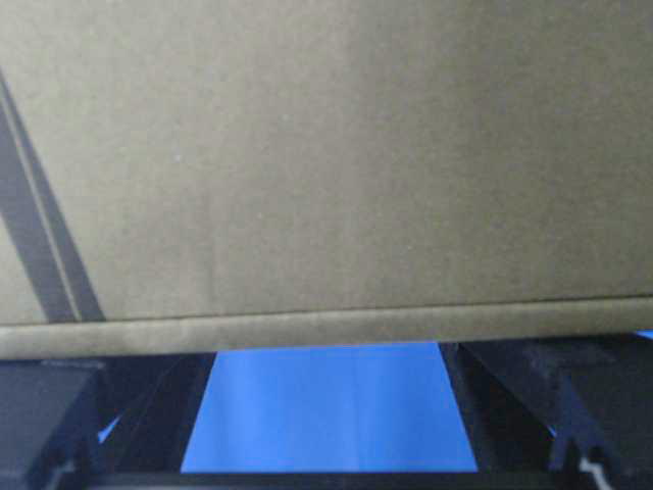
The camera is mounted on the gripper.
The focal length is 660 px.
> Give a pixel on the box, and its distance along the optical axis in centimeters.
(327,154), 9 centimeters
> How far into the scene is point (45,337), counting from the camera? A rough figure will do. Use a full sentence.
The camera is separated from point (45,337) by 10 centimeters.
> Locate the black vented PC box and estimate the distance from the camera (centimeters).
No black vented PC box in view, so I can't say.
